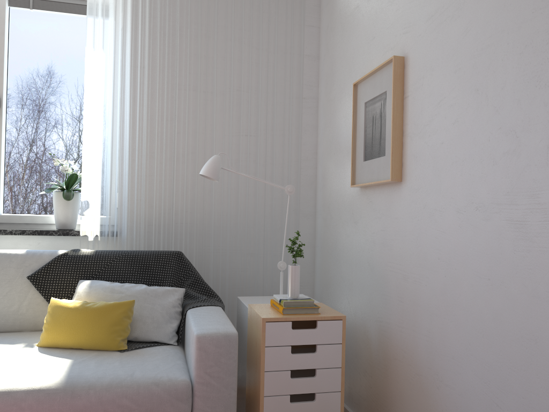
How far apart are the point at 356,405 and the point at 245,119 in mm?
1704

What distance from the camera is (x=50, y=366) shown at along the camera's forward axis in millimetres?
1779

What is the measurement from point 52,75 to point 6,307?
4.82 feet

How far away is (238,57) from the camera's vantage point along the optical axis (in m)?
2.86

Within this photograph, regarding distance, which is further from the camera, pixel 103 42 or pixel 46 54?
pixel 46 54

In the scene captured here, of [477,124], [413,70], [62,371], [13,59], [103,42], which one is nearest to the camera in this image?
[477,124]

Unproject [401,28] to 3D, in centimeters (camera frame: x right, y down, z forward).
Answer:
(54, -79, 202)

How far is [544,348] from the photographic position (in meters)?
1.23

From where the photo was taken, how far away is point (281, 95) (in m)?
2.93

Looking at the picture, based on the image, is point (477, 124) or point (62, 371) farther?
point (62, 371)

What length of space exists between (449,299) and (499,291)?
26cm

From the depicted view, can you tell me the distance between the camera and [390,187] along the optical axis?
2079 millimetres

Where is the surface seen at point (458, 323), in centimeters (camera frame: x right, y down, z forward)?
(61, 36, 159)

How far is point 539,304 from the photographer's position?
125 centimetres

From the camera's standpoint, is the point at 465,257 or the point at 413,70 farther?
the point at 413,70

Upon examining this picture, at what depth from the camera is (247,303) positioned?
7.86ft

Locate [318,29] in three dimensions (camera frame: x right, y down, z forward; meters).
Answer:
(0.28, -1.19, 3.07)

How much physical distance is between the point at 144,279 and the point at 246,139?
3.37ft

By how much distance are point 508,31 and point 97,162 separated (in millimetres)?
2146

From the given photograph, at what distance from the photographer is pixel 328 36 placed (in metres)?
2.92

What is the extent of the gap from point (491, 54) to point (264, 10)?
1799mm

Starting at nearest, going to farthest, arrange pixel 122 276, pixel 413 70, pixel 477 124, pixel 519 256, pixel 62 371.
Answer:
pixel 519 256 < pixel 477 124 < pixel 62 371 < pixel 413 70 < pixel 122 276

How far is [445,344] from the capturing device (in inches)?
65.2
